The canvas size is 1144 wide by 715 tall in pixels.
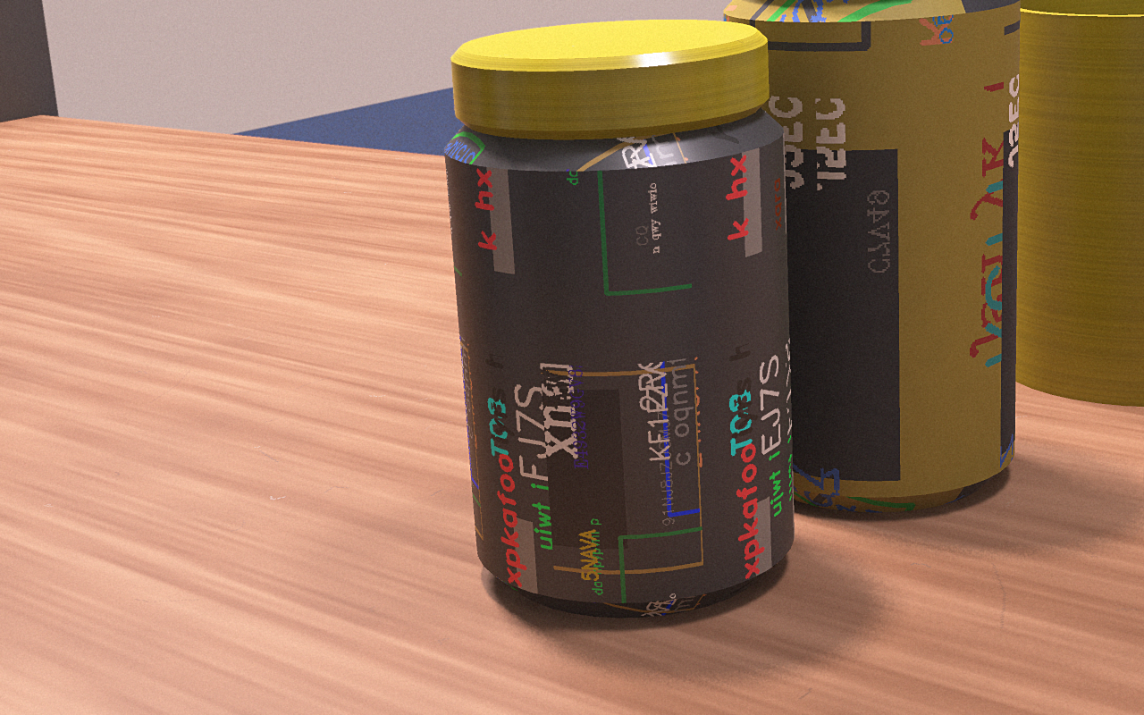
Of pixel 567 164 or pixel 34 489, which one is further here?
pixel 34 489

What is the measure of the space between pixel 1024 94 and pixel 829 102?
0.110 meters

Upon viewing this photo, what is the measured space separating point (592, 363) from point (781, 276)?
0.045m

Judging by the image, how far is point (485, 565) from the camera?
373mm

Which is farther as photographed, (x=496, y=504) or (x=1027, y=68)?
(x=1027, y=68)

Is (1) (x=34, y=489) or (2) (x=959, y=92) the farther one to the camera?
(1) (x=34, y=489)

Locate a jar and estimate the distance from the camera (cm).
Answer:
(623, 312), 33.6 cm

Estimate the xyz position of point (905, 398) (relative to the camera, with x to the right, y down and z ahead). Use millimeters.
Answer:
(73, 9, 391)

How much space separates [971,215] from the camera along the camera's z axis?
0.384m

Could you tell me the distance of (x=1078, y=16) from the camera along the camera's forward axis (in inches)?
17.49

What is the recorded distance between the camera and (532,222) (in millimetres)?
335

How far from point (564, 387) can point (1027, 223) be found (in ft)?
0.601

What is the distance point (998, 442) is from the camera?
0.406 meters

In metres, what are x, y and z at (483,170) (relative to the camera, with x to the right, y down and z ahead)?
(-0.017, -0.035, 0.339)

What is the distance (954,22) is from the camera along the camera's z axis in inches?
14.59

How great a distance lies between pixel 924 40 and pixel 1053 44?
0.317ft

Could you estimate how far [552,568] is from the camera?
35.6cm

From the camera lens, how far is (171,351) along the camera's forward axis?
570 mm
